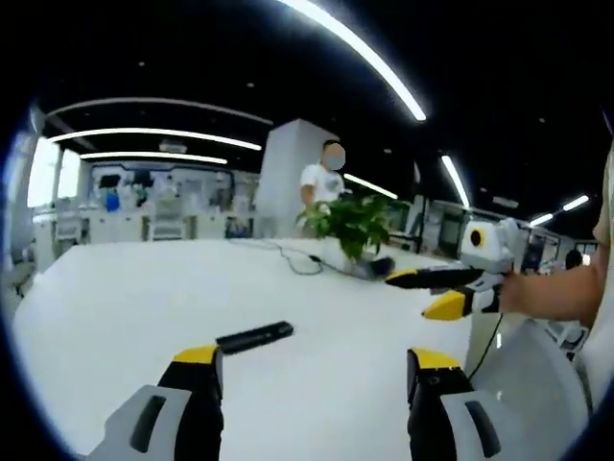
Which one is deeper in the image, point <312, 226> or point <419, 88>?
point <419, 88>
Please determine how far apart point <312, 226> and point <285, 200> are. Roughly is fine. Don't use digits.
two hundred twenty-eight centimetres
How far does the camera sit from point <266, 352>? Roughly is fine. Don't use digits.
thirty centimetres
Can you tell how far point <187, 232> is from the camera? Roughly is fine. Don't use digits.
two hundred twenty-four centimetres
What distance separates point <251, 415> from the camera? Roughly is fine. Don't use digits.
seventeen centimetres
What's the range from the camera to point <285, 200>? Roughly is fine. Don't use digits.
two hundred ninety-five centimetres
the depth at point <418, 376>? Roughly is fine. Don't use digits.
seven centimetres
